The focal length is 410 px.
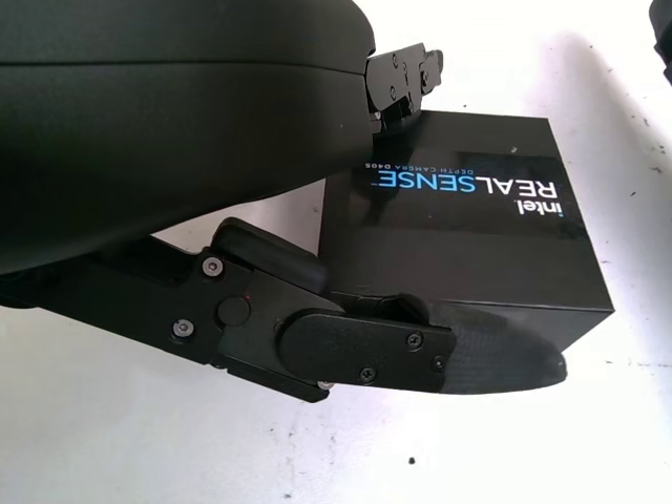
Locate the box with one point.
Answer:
(473, 226)

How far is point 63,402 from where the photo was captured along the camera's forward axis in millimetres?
148

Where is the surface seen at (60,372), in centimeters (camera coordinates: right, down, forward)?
(-10.4, 4.8, 15.4)

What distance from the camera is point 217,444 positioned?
0.144 meters

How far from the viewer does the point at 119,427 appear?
0.477ft

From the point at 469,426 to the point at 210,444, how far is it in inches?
3.67

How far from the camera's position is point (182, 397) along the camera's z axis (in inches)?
5.91

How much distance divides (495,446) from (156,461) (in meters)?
0.119

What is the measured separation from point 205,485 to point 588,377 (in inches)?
5.82

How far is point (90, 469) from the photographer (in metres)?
0.138

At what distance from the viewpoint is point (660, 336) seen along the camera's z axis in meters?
0.169

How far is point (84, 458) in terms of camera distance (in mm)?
140

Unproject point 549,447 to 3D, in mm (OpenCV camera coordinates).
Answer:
(77, 73, 147)

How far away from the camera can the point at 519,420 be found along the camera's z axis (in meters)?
0.151

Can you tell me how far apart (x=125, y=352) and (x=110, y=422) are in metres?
0.025
